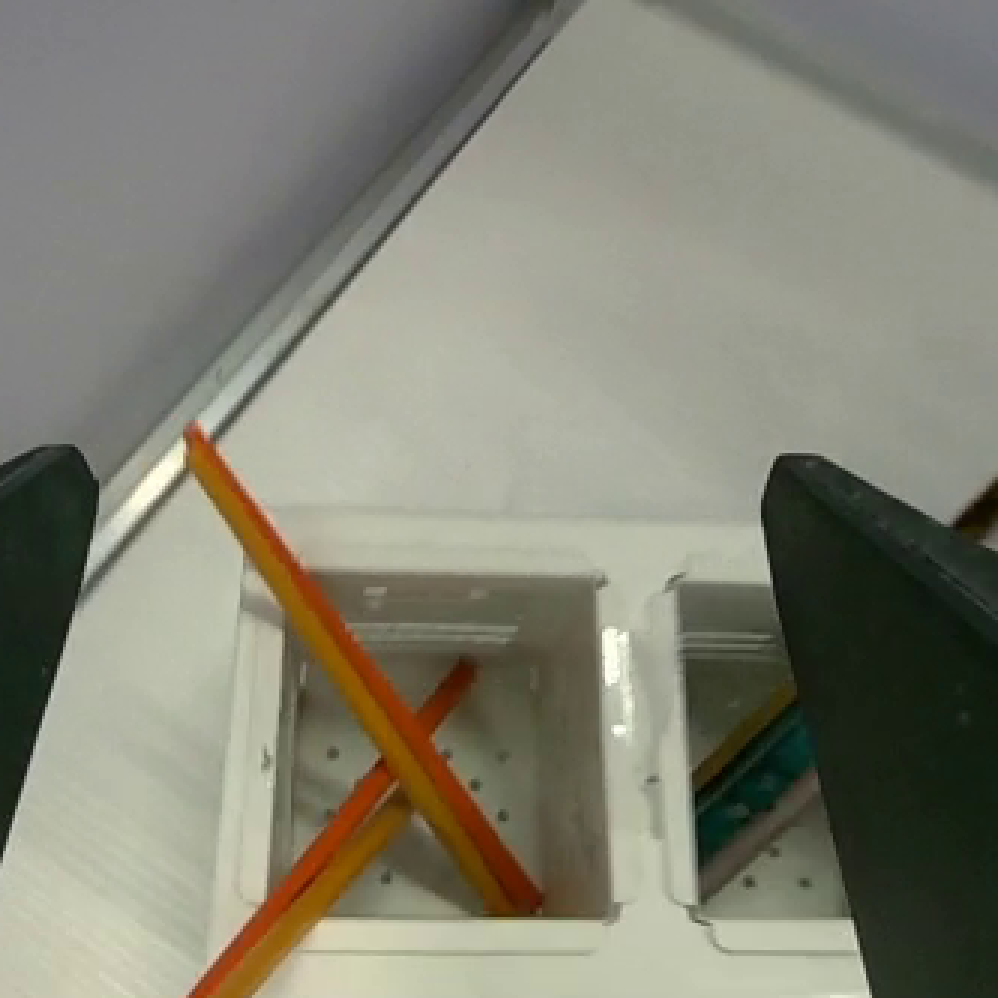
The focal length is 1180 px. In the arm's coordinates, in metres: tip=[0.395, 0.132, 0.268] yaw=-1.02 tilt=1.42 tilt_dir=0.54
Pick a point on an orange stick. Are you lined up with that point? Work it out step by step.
Orange stick: pixel (352, 819)
Where the gripper would land if lowered vertically: (372, 735)
Offset right in the image ≈ -0.004 m
Offset up in the image ≈ -0.018 m
Image right, in the arm's axes = (cos(yaw), sin(yaw)) = (cos(-1.02), sin(-1.02)) = (0.523, -0.852)
Image up, in the arm's axes = (-sin(yaw), cos(yaw)) = (0.852, 0.523)
Move = offset right · image right + offset up · image up = -0.004 · (0.523, -0.852) + (-0.018) · (0.852, 0.523) = (-0.017, -0.006) m
New position = tip + move = (0.395, 0.132) + (-0.017, -0.006) = (0.378, 0.126) m
Distance to move = √((-0.017)² + (-0.006)²) = 0.018 m
Lined up (within 0.02 m)? 0.018 < 0.02, so yes
